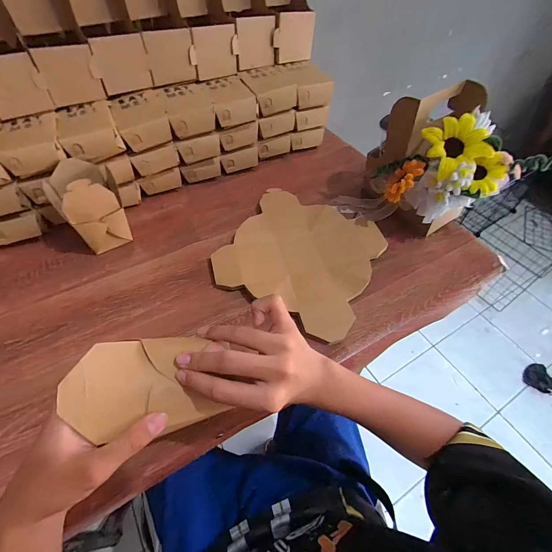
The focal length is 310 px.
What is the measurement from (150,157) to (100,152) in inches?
3.56

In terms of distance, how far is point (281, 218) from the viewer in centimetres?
59.5

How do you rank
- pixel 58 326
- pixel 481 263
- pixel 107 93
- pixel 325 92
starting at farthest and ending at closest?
1. pixel 325 92
2. pixel 107 93
3. pixel 481 263
4. pixel 58 326

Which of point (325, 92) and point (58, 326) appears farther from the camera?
point (325, 92)

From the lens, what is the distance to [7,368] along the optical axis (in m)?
0.433

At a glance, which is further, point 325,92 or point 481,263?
point 325,92

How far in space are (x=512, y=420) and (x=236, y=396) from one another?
134.1 cm

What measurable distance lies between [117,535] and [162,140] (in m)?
1.082

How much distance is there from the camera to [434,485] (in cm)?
31.6

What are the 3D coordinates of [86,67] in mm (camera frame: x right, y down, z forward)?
(-344, -378, 557)

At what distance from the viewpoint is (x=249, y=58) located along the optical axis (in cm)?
67.7

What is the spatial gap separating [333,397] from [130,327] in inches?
13.23

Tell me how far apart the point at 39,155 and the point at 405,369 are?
4.236 feet

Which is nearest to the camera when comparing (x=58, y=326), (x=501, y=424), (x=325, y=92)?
(x=58, y=326)

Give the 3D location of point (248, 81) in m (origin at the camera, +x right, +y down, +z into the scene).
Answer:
(-0.061, -0.421, 0.665)

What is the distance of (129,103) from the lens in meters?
0.601

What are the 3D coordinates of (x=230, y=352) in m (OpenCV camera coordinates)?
(-0.037, 0.061, 0.248)

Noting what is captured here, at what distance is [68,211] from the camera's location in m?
0.479

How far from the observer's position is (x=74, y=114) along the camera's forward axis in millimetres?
565

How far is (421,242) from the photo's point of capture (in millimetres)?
568

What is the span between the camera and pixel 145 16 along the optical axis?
59.5 cm

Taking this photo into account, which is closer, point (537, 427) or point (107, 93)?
point (107, 93)

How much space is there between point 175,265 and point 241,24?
517 millimetres
